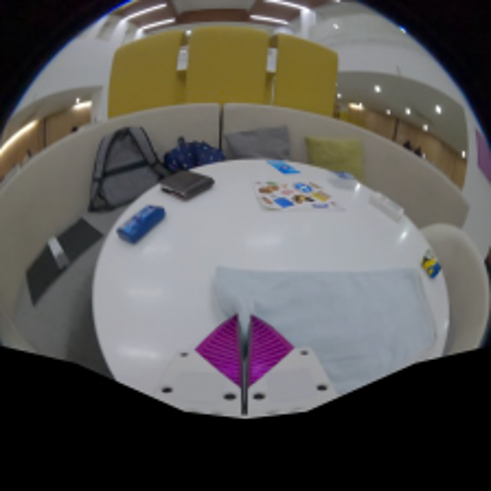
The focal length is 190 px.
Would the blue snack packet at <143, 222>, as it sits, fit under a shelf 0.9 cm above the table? Nope.
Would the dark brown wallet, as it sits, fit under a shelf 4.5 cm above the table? Yep.
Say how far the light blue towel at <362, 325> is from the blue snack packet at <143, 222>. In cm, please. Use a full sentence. The estimated distance from the blue snack packet at <143, 222> to the light blue towel at <362, 325> is 38 cm.
